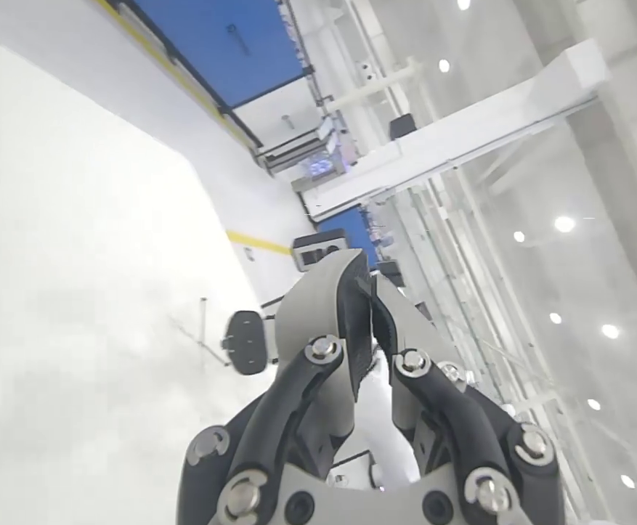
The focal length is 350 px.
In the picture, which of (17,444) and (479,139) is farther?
(479,139)

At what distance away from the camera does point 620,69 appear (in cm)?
194.4

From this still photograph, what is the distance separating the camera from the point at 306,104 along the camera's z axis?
345.9 cm

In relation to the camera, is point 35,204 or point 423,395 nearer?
point 423,395

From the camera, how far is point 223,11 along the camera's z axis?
2.219 meters

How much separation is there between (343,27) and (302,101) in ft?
5.354

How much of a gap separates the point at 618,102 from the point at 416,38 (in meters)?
2.737

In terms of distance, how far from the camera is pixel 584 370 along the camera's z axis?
134.62 inches

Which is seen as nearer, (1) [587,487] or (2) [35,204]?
(2) [35,204]

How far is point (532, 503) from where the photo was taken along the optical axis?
57 mm

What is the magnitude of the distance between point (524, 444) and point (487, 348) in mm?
5496

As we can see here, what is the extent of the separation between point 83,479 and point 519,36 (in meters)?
3.614

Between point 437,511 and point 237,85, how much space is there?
3222 mm

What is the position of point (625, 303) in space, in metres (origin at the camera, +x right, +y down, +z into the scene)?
(2.719, 0.357, 2.615)

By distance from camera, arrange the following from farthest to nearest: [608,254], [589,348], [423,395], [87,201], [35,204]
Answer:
[589,348] → [608,254] → [87,201] → [35,204] → [423,395]

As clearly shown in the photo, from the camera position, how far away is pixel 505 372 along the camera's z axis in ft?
15.412

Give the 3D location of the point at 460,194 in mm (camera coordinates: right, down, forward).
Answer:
(1969, -953, 4531)

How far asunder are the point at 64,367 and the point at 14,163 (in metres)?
0.206

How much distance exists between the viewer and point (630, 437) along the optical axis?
10.006 ft

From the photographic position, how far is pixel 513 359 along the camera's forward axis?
4506 mm

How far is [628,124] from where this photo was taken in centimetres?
195.2

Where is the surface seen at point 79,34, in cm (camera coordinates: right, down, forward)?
(-111.7, -106.9, 172.5)

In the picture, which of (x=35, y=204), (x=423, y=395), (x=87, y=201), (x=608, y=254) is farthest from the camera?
(x=608, y=254)
